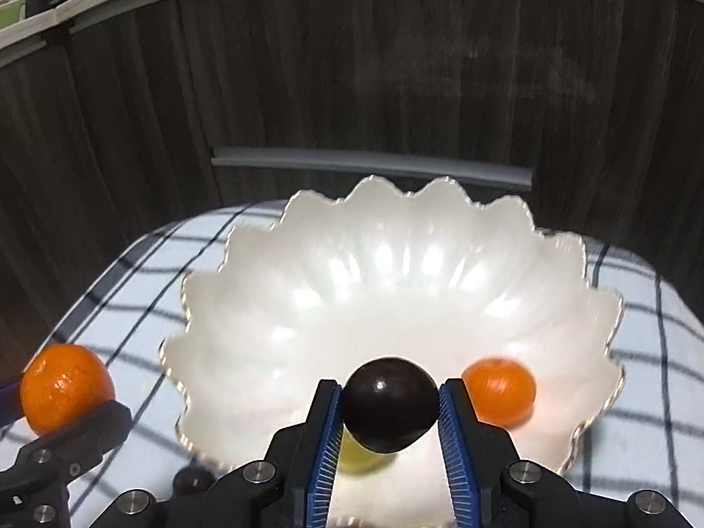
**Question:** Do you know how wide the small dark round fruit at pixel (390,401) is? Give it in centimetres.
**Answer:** roughly 2.7 centimetres

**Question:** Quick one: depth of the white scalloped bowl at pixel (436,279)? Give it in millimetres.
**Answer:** roughly 349 millimetres

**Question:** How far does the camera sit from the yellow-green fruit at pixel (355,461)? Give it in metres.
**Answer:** roughly 0.217 metres

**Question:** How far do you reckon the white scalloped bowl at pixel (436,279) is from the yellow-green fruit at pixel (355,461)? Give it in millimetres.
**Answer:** roughly 174 millimetres

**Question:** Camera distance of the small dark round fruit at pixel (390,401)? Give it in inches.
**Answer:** roughly 4.4 inches

